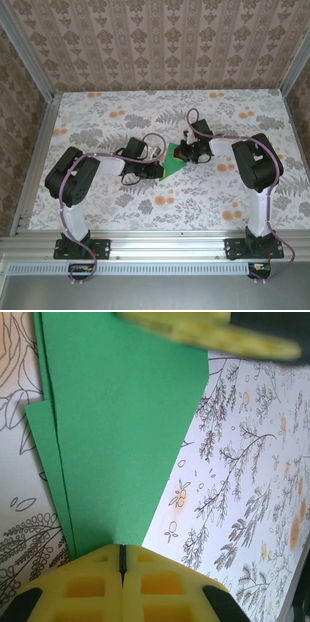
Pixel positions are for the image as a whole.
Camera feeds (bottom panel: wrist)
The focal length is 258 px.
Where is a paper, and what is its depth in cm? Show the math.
Location: (121, 437)
Opposite edges: (121, 319), (148, 526)
Apparent span = √((148 − 121)² + (526 − 319)²) = 209 px
Actual span ≈ 8.0 cm
Distance from the camera = focal length × actual span ÷ apparent span = 258 × 8.0 ÷ 209 = 9.9 cm
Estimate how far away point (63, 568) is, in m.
0.073
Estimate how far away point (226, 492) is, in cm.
16.1
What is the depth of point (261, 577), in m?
0.221
